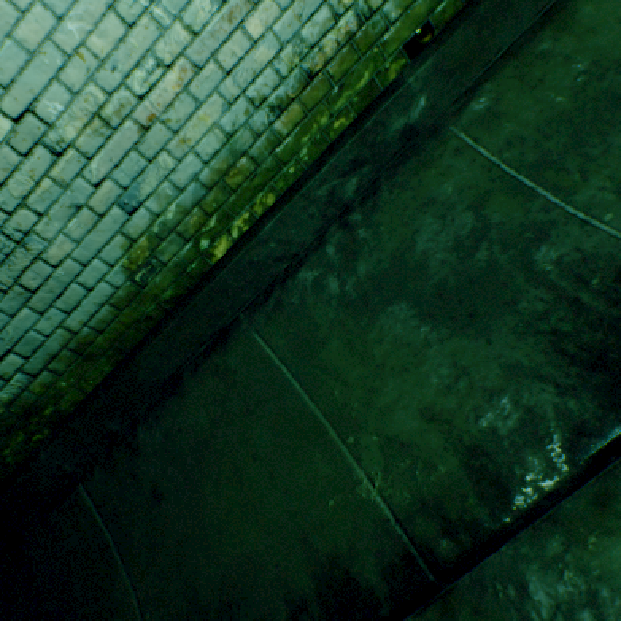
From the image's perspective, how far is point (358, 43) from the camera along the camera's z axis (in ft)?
7.27

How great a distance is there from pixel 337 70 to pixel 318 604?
83.8 inches

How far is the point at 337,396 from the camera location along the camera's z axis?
221 cm

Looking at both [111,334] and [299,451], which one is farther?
[111,334]

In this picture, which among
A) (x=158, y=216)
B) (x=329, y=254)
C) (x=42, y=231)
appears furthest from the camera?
(x=329, y=254)

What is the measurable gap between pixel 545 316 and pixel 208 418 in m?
1.48

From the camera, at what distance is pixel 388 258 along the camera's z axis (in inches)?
90.8

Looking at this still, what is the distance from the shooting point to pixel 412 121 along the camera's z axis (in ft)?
7.83

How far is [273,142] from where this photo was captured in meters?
2.27

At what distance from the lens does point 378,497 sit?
193cm

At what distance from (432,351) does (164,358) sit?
4.16 ft

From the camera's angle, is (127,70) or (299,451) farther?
(299,451)

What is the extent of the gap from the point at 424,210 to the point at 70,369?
1.83m

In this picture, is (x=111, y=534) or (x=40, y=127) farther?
(x=111, y=534)

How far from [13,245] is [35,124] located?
0.51m

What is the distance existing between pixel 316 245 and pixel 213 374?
0.79 meters

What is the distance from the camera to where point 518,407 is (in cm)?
184

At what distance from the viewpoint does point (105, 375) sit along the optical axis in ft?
8.21

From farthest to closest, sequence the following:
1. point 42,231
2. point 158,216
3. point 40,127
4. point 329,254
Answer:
point 329,254 → point 158,216 → point 42,231 → point 40,127

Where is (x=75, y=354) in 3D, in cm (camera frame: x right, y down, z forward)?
(-117, 22, 237)

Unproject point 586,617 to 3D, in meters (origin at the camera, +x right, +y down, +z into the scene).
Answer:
(0.78, 0.88, 1.54)

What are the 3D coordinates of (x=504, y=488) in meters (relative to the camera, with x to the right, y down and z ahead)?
(0.61, 0.58, 1.73)

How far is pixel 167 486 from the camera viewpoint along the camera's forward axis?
2.38 m
